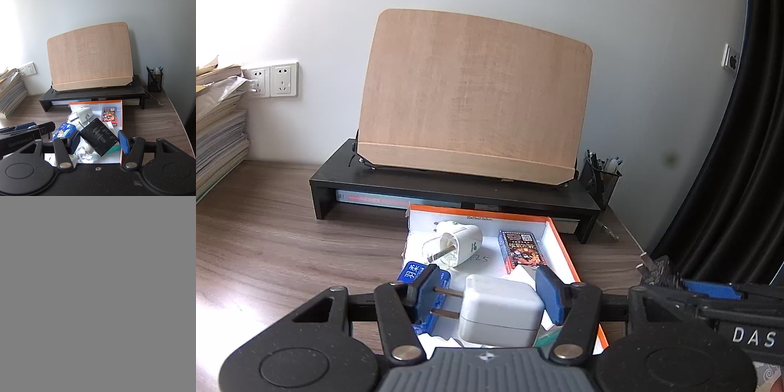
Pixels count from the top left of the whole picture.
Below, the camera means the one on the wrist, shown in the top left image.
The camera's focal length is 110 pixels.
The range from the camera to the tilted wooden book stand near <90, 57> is 44.5 centimetres.
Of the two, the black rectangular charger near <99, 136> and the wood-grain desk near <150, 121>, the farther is the wood-grain desk.
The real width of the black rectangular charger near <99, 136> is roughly 4.0 centimetres.
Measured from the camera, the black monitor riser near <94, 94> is 44.8 centimetres away.
